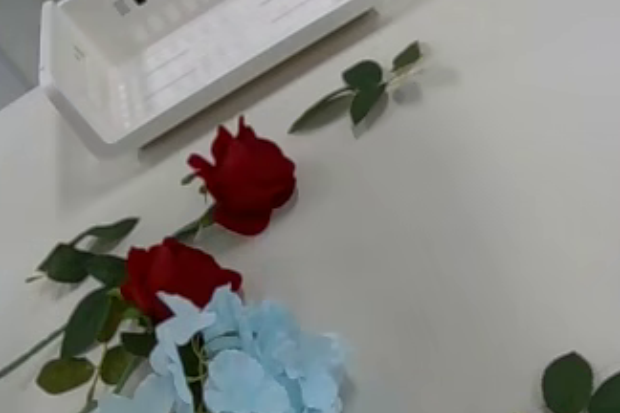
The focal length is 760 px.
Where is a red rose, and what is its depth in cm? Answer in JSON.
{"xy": [245, 182], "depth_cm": 61.8}
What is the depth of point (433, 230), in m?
0.551
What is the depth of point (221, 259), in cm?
63.4
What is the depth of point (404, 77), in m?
0.698
